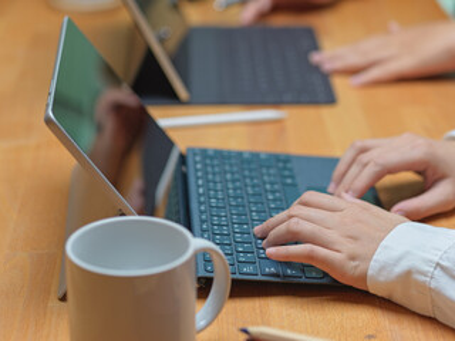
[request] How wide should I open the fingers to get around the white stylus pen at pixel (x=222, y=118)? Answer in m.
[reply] approx. 0.01 m
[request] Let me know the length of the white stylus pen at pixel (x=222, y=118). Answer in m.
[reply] approx. 0.15 m
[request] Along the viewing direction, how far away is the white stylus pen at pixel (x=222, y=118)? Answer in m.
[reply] approx. 1.39 m
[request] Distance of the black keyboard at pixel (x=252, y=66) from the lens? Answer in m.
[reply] approx. 1.53 m
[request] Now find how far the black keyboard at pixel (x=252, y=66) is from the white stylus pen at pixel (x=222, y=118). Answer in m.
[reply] approx. 0.16 m
